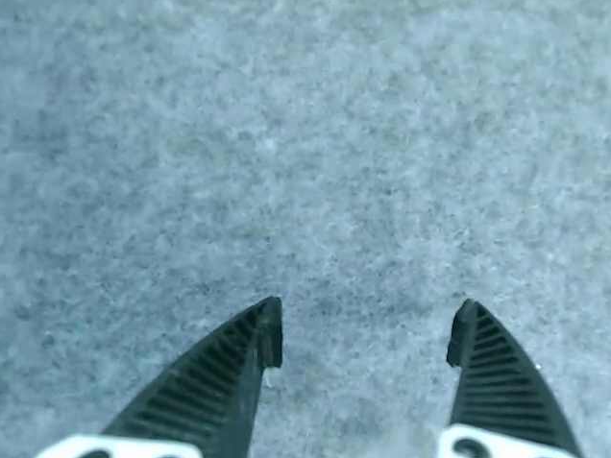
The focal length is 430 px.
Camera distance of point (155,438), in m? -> 0.078
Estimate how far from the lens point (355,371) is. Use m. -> 0.135
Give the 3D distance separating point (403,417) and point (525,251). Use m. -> 0.066
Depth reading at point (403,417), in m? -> 0.134
